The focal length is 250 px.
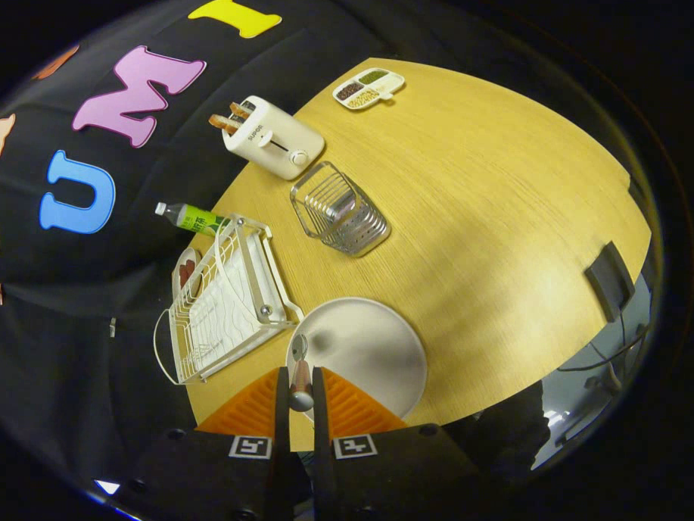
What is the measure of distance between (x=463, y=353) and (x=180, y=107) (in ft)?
2.765

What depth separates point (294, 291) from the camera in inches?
14.83

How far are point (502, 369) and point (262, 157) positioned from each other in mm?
479

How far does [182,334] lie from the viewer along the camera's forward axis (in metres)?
0.571

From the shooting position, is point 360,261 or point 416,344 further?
point 360,261

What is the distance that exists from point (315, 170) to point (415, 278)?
18.6cm

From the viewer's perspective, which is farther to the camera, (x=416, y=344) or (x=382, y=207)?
(x=382, y=207)

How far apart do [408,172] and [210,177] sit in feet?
2.100

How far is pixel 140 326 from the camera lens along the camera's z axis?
84.3cm

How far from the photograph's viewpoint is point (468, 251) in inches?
9.58

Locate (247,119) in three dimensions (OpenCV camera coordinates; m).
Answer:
(-0.157, -0.288, 0.341)

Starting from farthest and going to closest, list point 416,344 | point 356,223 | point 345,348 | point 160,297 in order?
point 160,297, point 345,348, point 356,223, point 416,344

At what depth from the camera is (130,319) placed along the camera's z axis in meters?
0.825

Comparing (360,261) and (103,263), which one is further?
(103,263)

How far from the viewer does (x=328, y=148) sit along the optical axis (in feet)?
1.443

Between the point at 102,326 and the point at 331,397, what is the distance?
130.9cm

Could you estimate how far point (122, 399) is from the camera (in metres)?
0.579

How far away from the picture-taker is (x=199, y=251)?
0.693m

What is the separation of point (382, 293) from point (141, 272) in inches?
40.81

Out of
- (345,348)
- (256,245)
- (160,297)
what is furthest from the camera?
(160,297)

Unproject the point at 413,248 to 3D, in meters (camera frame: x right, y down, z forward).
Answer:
(0.078, -0.016, 0.283)

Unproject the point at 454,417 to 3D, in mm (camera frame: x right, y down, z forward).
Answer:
(120, 176, 185)

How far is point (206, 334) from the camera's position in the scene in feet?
1.650
